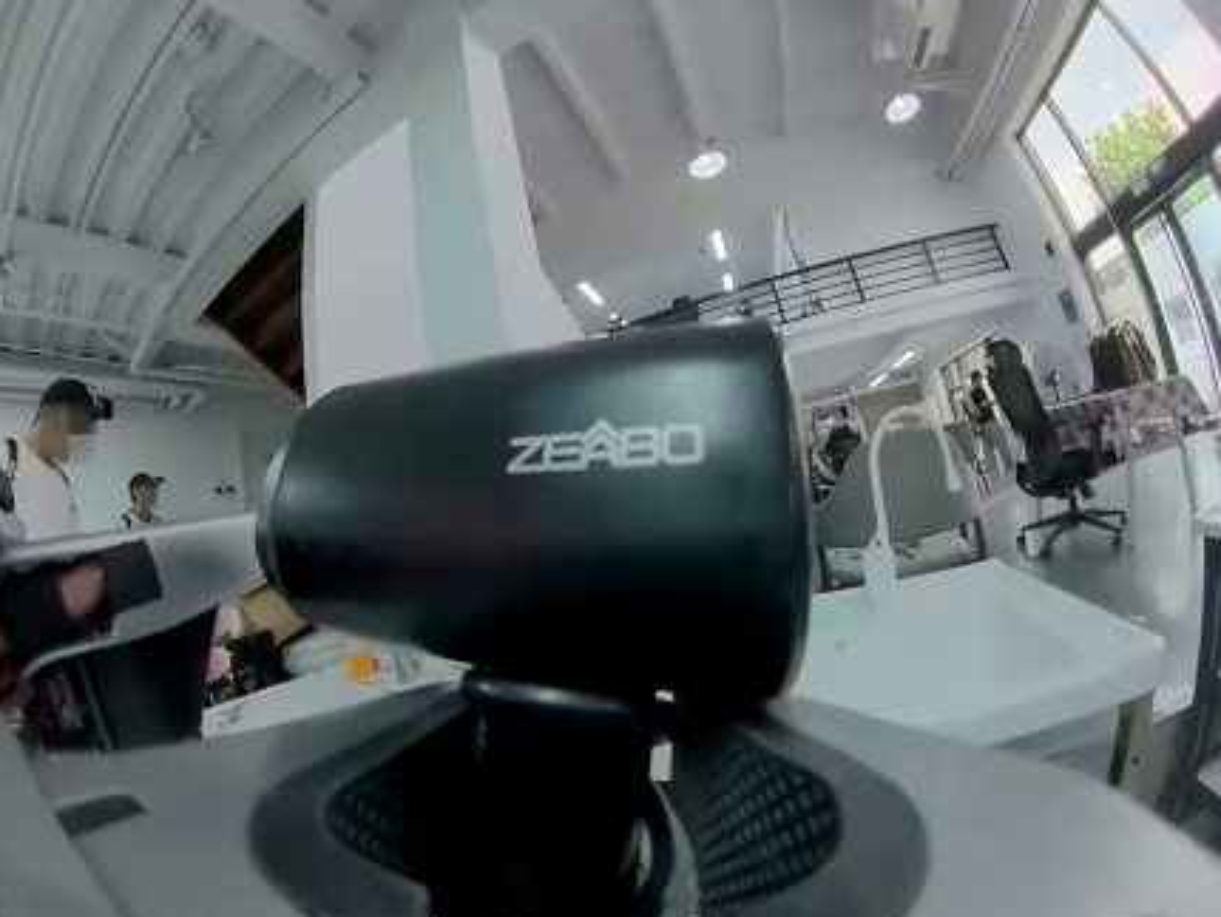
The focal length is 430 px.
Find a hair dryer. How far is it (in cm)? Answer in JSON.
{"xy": [529, 512], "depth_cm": 8.2}
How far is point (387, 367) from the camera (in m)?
1.289
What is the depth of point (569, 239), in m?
6.088
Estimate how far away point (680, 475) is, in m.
0.075
